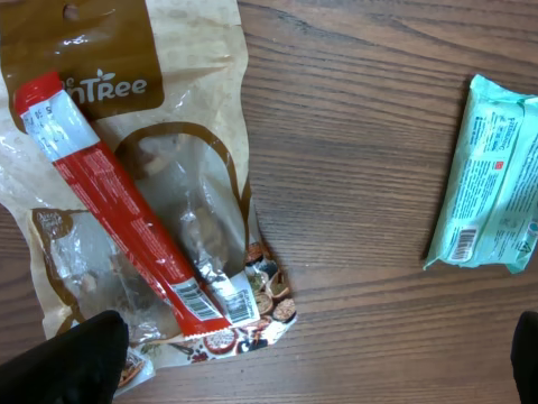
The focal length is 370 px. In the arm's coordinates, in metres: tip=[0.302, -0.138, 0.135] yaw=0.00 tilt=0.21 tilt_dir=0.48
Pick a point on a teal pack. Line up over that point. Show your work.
Teal pack: at (522, 129)
Spot straight below the gripper: (269, 177)
Offset right in the picture ≈ 0.150 m
Offset up in the picture ≈ 0.031 m
Picture right, in the arm's axes = (cos(yaw), sin(yaw)) = (cos(0.00), sin(0.00)) = (1.000, 0.000)
Picture up, in the arm's axes = (-sin(yaw), cos(yaw)) = (0.000, 1.000)
Move = offset right × picture right + offset up × picture up = 0.150 × (1.000, 0.000) + 0.031 × (0.000, 1.000) = (0.150, 0.031) m
New position = tip + move = (0.302, -0.138) + (0.150, 0.031) = (0.452, -0.107) m
Length of the move = √(0.150² + 0.031²) = 0.153 m
Lined up to begin with (within 0.02 m)? 0.153 ≥ 0.02, so no
